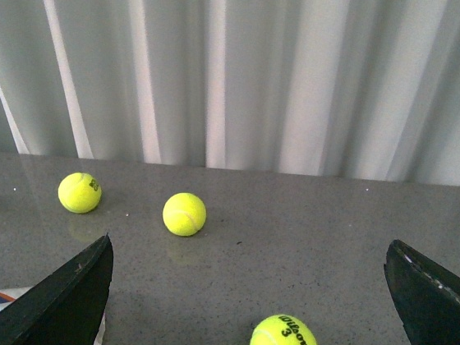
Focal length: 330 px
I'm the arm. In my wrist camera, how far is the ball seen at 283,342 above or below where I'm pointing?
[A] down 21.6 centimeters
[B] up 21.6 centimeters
A
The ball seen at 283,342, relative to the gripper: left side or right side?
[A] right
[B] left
A
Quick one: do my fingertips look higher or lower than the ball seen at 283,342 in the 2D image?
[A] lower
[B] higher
B
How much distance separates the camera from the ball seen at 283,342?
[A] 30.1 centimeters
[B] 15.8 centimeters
A
